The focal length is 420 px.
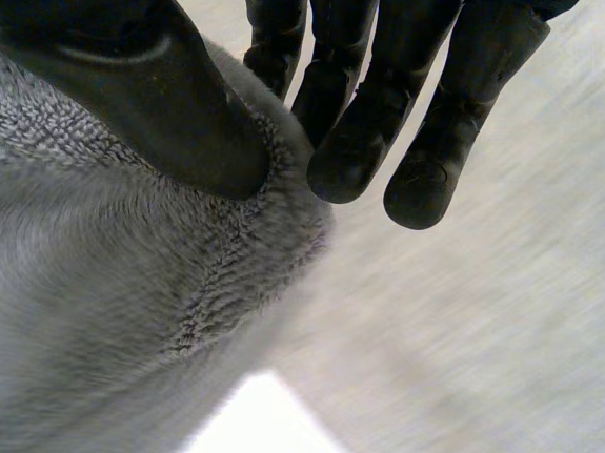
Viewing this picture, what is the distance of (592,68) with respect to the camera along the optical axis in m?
0.46

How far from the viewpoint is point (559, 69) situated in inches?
18.54

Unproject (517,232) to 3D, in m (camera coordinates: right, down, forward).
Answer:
(0.245, 0.007, 0.482)

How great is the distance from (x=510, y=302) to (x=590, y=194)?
0.470 ft

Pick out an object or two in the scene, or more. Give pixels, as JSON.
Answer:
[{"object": "towel", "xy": [89, 296]}]

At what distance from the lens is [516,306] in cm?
48.0

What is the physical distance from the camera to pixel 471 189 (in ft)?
1.64

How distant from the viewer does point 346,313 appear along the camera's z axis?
551 millimetres

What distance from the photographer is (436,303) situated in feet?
1.68

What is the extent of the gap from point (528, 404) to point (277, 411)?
29.3cm

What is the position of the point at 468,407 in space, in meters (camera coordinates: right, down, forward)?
(0.197, 0.215, 0.495)

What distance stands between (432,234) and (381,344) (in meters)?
0.15

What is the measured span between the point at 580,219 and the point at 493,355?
0.589 ft

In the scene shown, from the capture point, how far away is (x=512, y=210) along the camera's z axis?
48.4 centimetres

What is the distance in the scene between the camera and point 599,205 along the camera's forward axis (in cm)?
45.4
